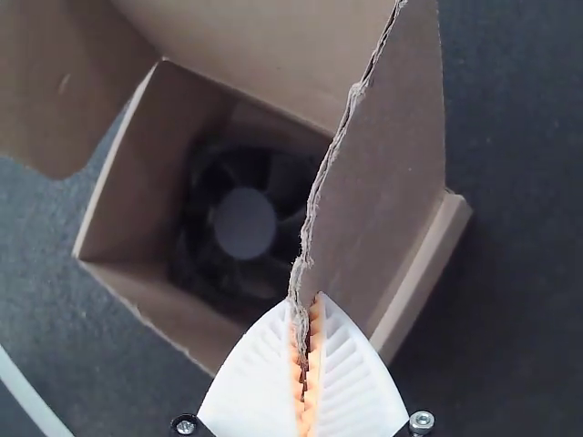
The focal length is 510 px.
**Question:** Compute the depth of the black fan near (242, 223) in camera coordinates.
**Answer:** Roughly 288 mm

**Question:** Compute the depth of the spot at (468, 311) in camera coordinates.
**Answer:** Roughly 266 mm

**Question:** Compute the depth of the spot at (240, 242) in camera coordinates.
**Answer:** Roughly 288 mm

